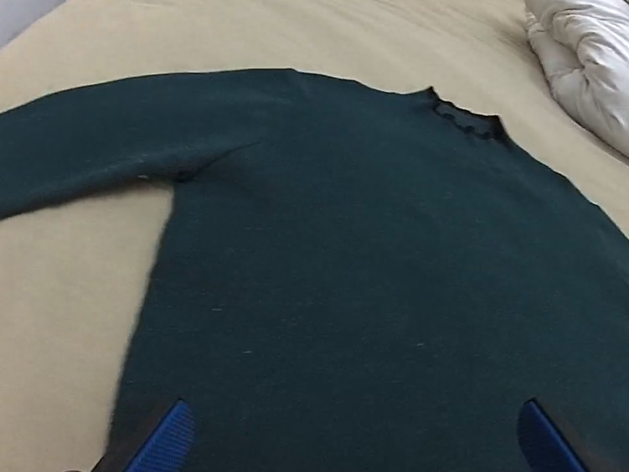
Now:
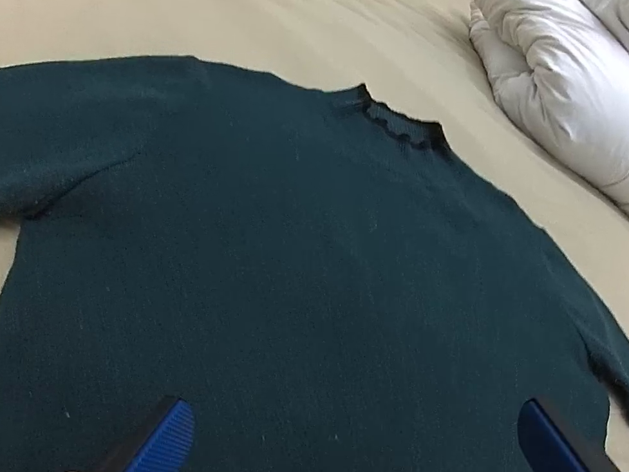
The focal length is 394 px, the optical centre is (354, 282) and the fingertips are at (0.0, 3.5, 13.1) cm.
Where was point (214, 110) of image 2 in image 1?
[316, 109]
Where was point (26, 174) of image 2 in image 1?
[176, 149]
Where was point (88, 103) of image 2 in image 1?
[216, 104]
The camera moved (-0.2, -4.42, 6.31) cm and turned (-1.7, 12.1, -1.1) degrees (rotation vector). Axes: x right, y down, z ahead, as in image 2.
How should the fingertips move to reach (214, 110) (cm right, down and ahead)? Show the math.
Same point in image 1: (316, 109)
Lens distortion: too large to triangulate
Depth by eye ≈ 22.4 cm
Right of the camera ≈ -9.0 cm
Down from the camera ≈ -11.1 cm
Offset = (right, down, depth) − fingertips = (-9.0, -11.1, 22.4) − (0.0, 3.5, 13.1) = (-9.0, -14.6, 9.3) cm
Is that point where the fingertips would close? no
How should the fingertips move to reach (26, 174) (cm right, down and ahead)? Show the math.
Same point in image 1: (176, 149)
Lens distortion: too large to triangulate
Depth by eye ≈ 13.9 cm
Right of the camera ≈ -16.3 cm
Down from the camera ≈ -5.4 cm
Offset = (right, down, depth) − fingertips = (-16.3, -5.4, 13.9) − (0.0, 3.5, 13.1) = (-16.3, -8.9, 0.8) cm
Is that point where the fingertips would close? no
